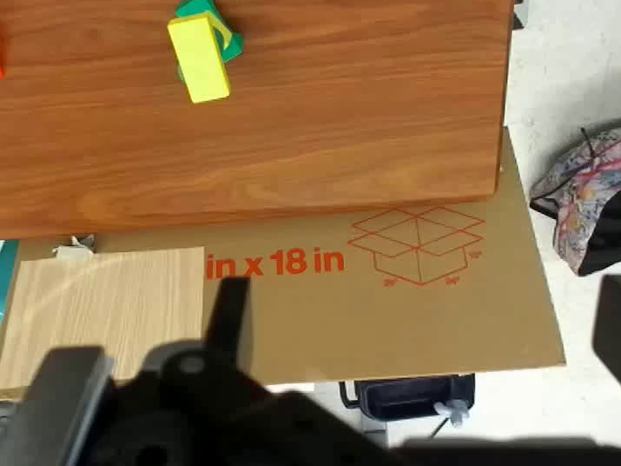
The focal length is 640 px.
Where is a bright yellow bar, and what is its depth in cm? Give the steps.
Location: (190, 29)
Opposite edges: (188, 17), (209, 99)
Size in the image = √((209 − 188)² + (99 − 17)²) = 85 px
Physical size ≈ 5.8 cm
Depth = focal length × physical size ÷ size in the image = 640 × 5.8 ÷ 85 = 43.7 cm
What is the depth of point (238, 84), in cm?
60.8
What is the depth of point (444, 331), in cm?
65.5
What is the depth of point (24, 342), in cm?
67.3
